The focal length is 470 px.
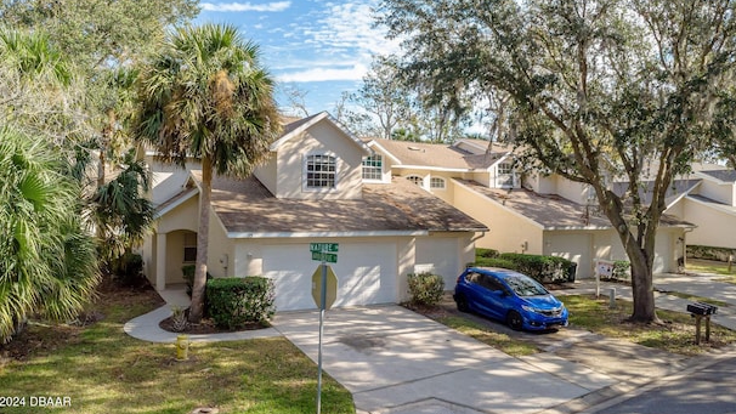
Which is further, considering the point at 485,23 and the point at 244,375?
the point at 485,23

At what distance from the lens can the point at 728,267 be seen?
2919 cm

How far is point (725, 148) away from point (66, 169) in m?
17.7

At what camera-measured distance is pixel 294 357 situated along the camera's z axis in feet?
35.8

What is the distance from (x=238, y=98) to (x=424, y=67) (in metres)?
5.45

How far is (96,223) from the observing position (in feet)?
48.8

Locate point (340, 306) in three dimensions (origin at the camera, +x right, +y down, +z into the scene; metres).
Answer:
(-0.94, 3.46, 16.37)

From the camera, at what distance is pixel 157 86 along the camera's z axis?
12019mm

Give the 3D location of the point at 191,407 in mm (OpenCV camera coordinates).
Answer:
(-3045, 3455, 8183)

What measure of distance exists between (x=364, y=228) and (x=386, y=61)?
5731 millimetres

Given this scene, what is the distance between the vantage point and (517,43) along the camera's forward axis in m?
13.0

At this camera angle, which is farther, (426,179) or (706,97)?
(426,179)

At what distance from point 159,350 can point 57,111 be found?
608 centimetres

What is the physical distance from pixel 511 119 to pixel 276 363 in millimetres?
10274

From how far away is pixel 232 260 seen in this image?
15209 millimetres

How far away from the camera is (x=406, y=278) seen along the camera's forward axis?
17299mm

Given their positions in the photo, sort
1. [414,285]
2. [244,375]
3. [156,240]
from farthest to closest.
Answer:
[156,240], [414,285], [244,375]

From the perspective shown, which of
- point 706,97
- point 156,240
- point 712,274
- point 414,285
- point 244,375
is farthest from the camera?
point 712,274

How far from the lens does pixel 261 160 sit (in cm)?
1374

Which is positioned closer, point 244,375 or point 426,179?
point 244,375

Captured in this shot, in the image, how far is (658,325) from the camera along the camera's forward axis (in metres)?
14.6

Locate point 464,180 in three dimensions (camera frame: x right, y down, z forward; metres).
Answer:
(5.83, -1.61, 28.18)

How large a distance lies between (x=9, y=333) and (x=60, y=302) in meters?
1.46
